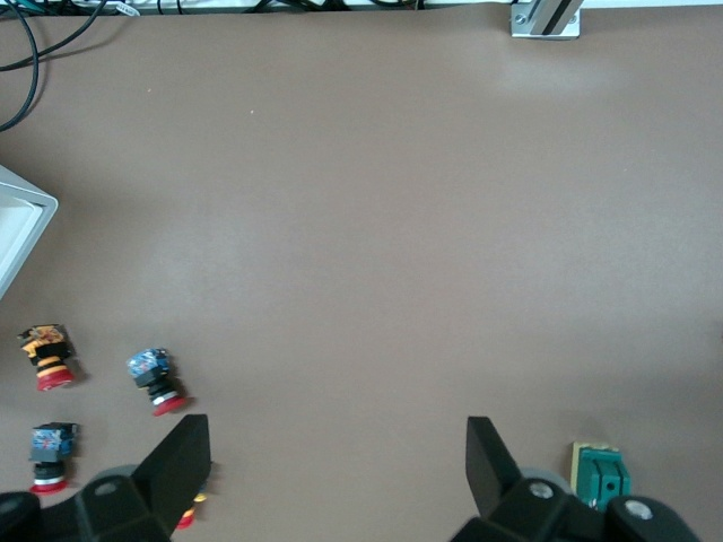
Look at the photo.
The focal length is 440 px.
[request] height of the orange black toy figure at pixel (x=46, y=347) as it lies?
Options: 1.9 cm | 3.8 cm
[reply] 3.8 cm
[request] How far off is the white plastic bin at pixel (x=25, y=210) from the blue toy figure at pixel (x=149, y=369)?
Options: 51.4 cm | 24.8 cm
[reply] 24.8 cm
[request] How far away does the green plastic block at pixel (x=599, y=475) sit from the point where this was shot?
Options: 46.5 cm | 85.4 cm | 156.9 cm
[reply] 46.5 cm
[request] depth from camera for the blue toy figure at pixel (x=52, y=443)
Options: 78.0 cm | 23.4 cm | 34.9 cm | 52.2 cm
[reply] 52.2 cm
